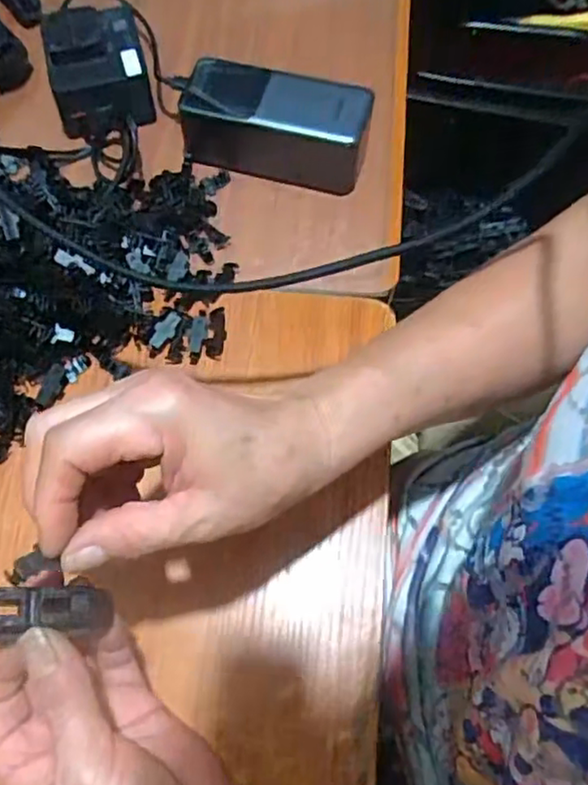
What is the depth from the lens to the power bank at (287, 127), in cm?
45.5
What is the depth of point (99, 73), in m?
0.455
